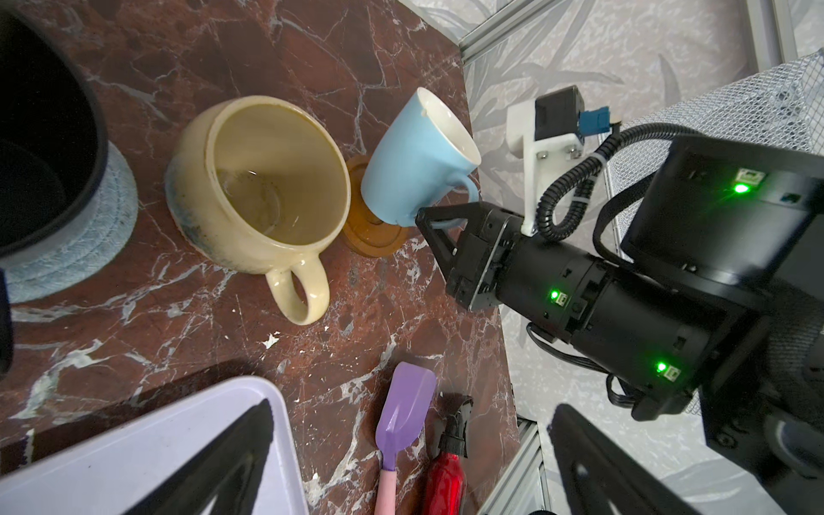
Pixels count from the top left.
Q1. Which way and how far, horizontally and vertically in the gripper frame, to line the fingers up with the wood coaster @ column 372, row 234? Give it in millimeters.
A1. 38 mm left and 36 mm down

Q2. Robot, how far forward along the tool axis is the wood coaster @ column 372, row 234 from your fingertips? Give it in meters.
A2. 0.237 m

